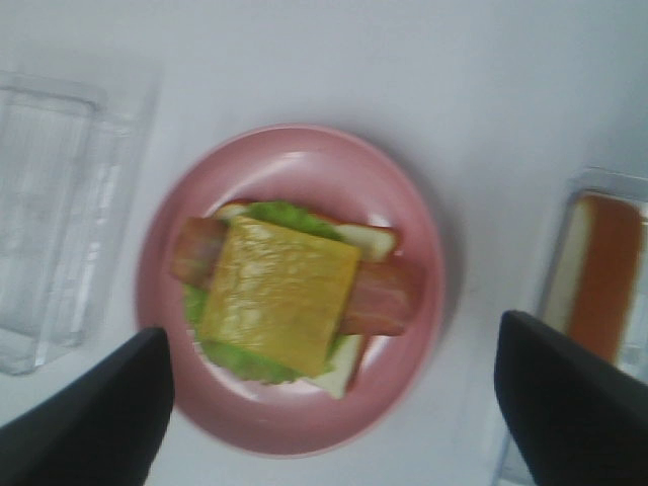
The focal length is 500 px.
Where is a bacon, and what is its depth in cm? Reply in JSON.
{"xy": [198, 242], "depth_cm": 33.1}
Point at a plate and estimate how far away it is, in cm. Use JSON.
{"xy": [322, 169], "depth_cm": 34.5}
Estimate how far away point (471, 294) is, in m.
0.328
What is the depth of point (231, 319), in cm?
32.1
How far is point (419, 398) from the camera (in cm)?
33.2
